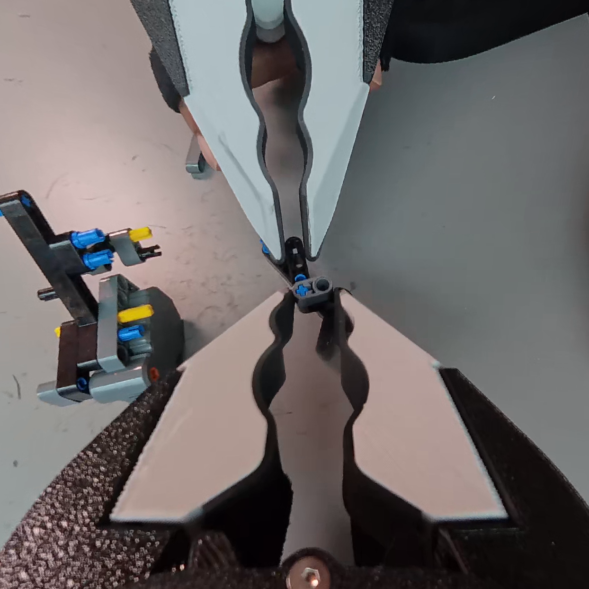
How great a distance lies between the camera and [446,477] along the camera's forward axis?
6.5 cm

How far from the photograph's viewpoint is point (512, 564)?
5.1 centimetres

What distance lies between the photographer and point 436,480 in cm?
6.4

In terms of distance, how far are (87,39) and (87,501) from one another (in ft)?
1.166

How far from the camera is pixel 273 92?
25.4 centimetres

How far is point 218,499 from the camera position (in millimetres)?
63

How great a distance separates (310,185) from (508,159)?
4.70 inches

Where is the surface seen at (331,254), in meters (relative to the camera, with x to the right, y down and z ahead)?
(0.020, -0.018, 0.194)

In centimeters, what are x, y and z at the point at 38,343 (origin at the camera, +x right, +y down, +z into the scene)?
(-13.0, 2.7, 20.6)

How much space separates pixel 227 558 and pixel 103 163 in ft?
0.844

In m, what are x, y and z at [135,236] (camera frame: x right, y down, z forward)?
(-0.064, -0.023, 0.167)

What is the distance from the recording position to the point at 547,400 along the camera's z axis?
0.466ft

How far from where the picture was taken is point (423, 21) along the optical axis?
229 millimetres

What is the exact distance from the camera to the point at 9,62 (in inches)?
12.76

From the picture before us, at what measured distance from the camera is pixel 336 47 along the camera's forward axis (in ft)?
0.458
